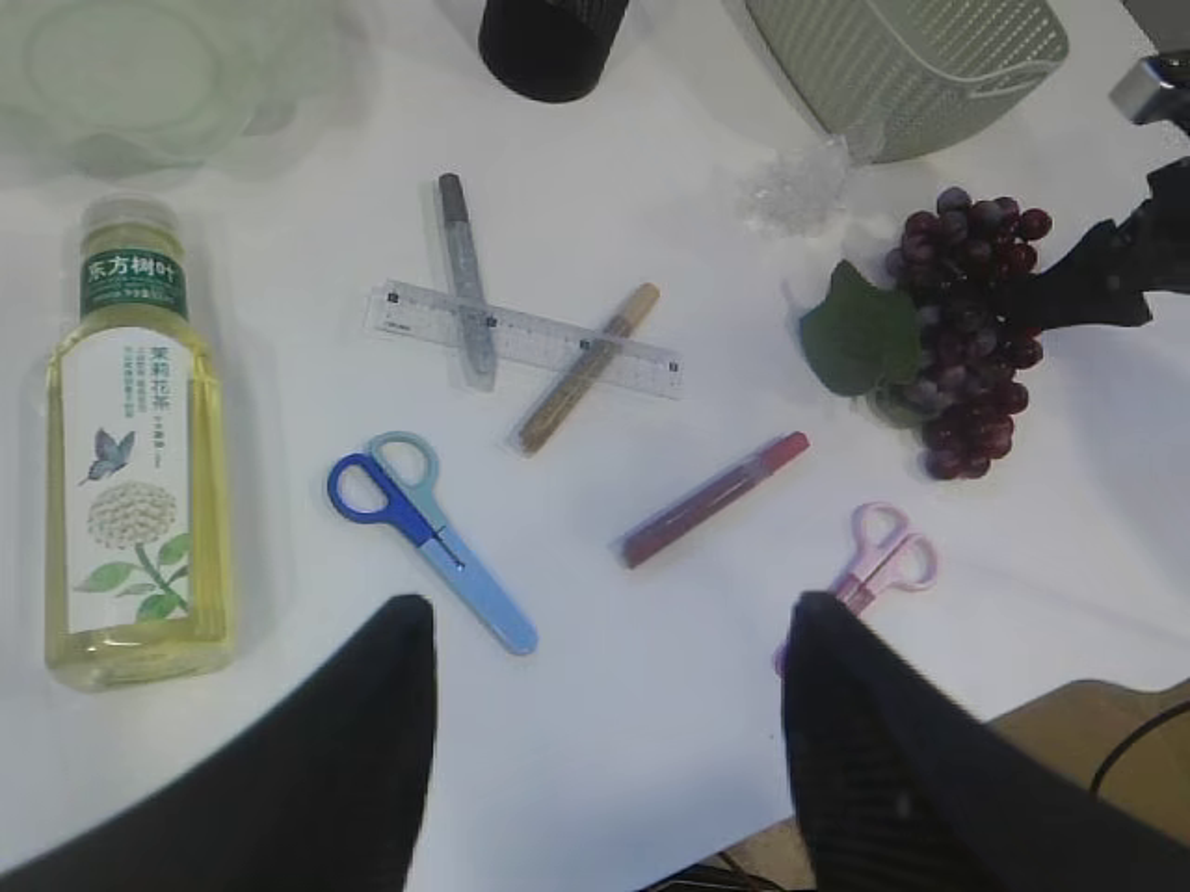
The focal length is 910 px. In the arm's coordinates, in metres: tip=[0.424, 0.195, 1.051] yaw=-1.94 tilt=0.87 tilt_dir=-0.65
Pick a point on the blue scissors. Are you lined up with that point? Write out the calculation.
Blue scissors: at (432, 539)
Spot straight below the gripper: (376, 796)
Offset right in the picture ≈ 0.012 m
Offset up in the picture ≈ 0.108 m
Picture right, in the arm's axes = (cos(yaw), sin(yaw)) = (cos(-1.94), sin(-1.94)) = (-0.361, -0.933)
Picture up, in the arm's axes = (-sin(yaw), cos(yaw)) = (0.933, -0.361)
Move = offset right × picture right + offset up × picture up = 0.012 × (-0.361, -0.933) + 0.108 × (0.933, -0.361) = (0.096, -0.050) m
Target = tip + move = (0.424, 0.195) + (0.096, -0.050) = (0.520, 0.145) m
Length of the move = √(0.096² + (-0.050)²) = 0.108 m
Lined up (within 0.02 m)? 0.108 ≥ 0.02, so no
